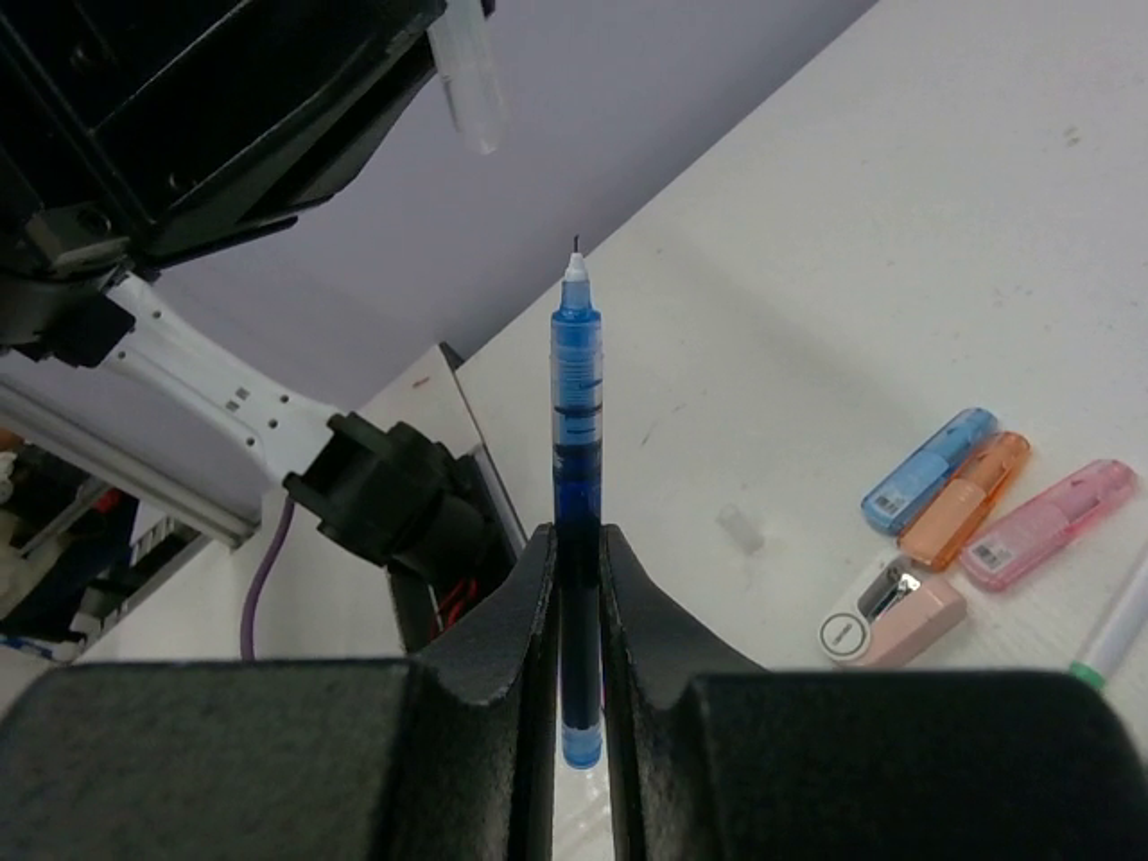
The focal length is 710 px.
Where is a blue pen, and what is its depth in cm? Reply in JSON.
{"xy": [576, 323], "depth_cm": 12.2}
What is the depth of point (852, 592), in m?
0.34
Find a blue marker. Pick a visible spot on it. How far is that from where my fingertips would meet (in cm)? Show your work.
Where the fingertips would meet: at (581, 526), depth ≈ 14.9 cm
Blue marker: at (890, 506), depth ≈ 37.1 cm
Forward = object depth - fingertip depth = 37.1 - 14.9 = 22.2 cm
Right of the fingertips ≈ 16.1 cm
Down from the fingertips ≈ 1.7 cm
Straight-line distance = √(forward² + right² + down²) = √(22.2² + 16.1² + 1.7²) = 27.5 cm
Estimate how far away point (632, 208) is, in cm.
75.1
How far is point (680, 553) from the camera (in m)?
0.45
